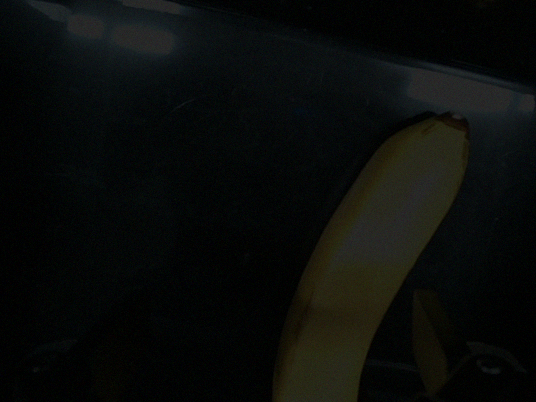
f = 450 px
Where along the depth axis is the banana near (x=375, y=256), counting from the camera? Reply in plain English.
I'd estimate 168mm.
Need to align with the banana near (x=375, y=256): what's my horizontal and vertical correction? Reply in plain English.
35mm to the right and 20mm up to line up with the banana near (x=375, y=256).
